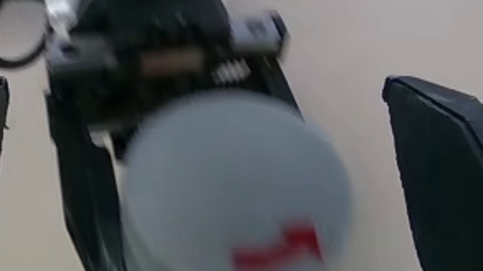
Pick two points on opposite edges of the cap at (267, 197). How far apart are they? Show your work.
Actual size ≈ 4.8 cm
Opposite edges: (124, 215), (350, 188)
Apparent size = √((350 - 124)² + (215 - 188)²) = 228 px
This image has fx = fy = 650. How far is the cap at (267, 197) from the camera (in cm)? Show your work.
Depth = focal length · actual size / apparent size = 650 · 4.8 / 228 = 13.7 cm
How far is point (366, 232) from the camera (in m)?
0.31
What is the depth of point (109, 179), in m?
0.19
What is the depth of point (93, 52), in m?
0.20
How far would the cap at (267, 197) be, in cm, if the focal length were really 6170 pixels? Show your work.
Depth = focal length · actual size / apparent size = 6170 · 4.8 / 228 = 129.9 cm
